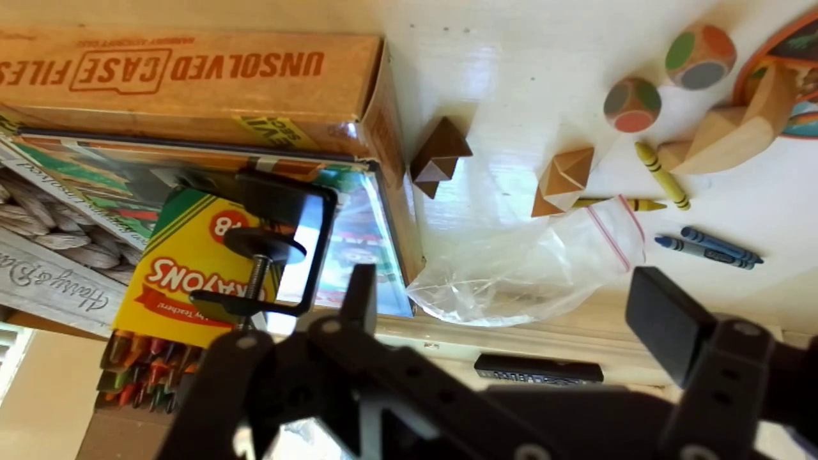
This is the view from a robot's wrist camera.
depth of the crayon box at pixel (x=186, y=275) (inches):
10.0
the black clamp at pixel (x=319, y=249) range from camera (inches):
9.6
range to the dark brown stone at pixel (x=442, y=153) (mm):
276
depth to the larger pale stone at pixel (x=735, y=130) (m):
0.218
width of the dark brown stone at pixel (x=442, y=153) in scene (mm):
25
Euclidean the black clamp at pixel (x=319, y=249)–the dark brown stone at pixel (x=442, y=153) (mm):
92
